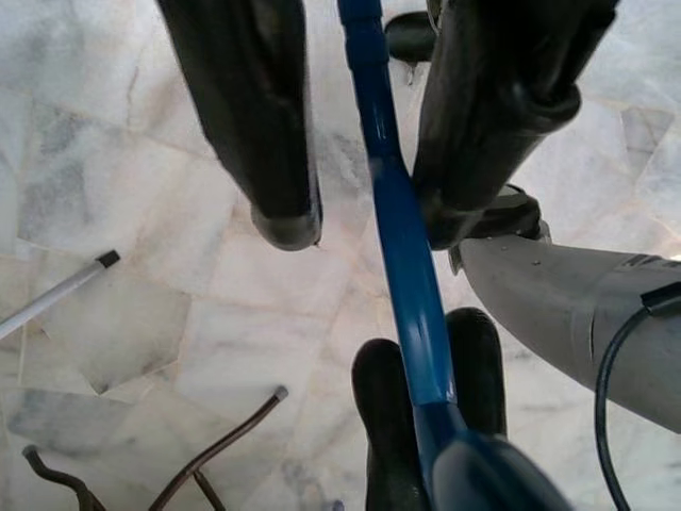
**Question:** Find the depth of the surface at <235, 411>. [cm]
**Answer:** 95.8

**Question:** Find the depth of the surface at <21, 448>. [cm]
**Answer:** 97.1

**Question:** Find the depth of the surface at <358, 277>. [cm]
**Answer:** 85.1

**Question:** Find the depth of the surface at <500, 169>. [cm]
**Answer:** 7.3

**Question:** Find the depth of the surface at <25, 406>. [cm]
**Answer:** 92.9

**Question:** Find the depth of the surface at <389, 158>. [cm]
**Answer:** 8.9

